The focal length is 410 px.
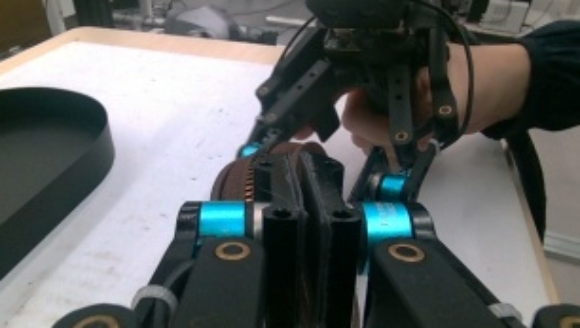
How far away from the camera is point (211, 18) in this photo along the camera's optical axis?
1.898 meters

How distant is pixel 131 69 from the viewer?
0.452m

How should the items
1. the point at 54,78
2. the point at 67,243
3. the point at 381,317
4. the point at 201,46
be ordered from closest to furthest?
1. the point at 381,317
2. the point at 67,243
3. the point at 54,78
4. the point at 201,46

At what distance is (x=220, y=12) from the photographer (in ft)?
6.545

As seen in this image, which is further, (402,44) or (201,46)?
(201,46)

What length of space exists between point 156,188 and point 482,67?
227 millimetres

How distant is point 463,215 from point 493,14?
96.23 inches

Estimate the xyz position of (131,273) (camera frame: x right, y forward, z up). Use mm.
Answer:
(-88, 220, -61)

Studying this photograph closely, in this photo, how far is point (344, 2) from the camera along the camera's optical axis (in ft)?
0.639

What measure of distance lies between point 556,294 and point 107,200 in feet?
0.900

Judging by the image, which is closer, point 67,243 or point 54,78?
point 67,243

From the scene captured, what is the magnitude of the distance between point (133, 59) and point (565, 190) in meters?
1.336

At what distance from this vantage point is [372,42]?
8.35 inches

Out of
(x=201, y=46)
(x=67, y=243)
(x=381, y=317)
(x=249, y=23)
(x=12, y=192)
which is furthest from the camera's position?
(x=249, y=23)

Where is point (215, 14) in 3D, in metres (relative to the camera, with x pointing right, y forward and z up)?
(-0.351, 1.922, 0.695)

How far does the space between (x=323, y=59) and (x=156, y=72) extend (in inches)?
10.26

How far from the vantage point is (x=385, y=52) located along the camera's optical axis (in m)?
0.211

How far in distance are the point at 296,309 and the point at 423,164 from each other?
12.2 centimetres

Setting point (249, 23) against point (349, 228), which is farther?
point (249, 23)

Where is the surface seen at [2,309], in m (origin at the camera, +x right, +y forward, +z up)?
(-0.147, 0.195, -0.074)

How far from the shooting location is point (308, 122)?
238 mm

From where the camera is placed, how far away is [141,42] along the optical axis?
1.787 ft

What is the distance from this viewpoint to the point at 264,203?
9.2cm
